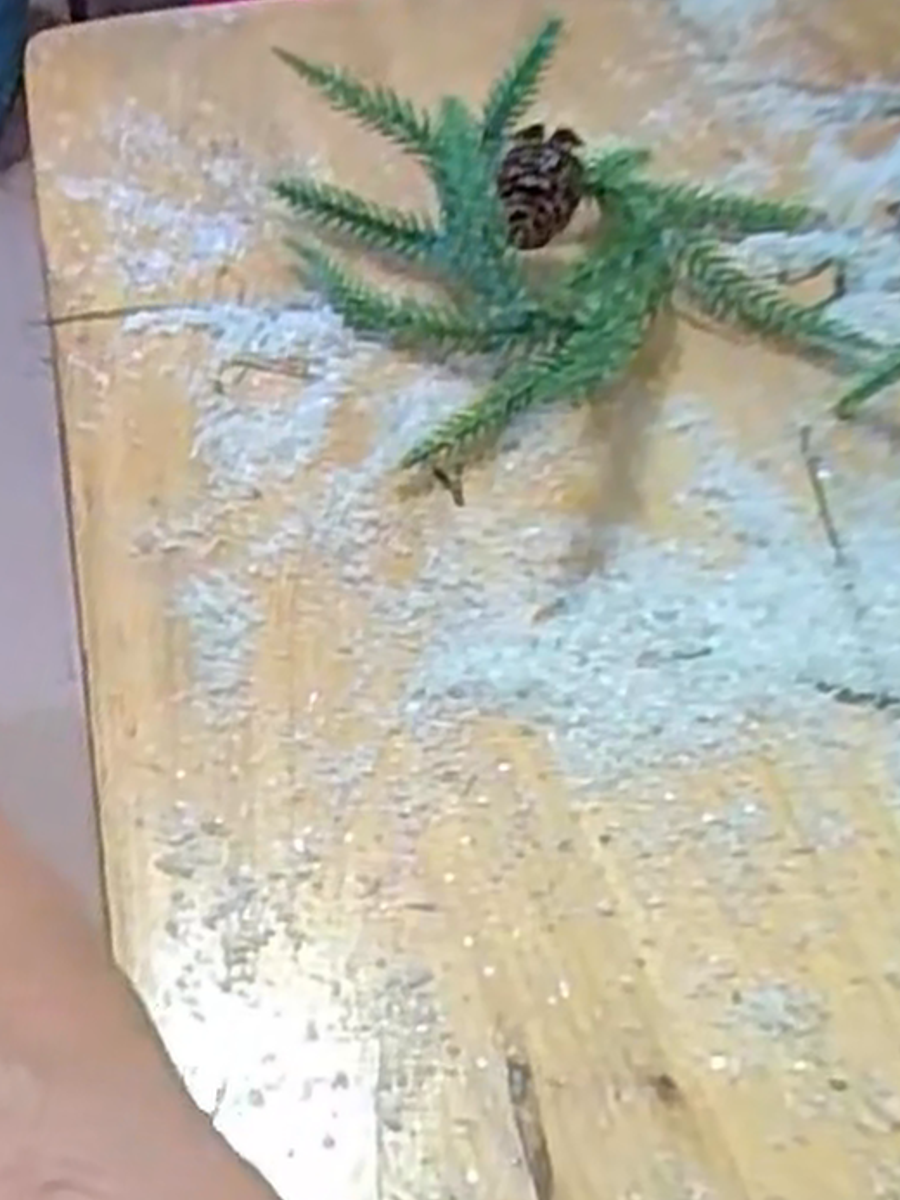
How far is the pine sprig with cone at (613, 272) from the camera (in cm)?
32.6
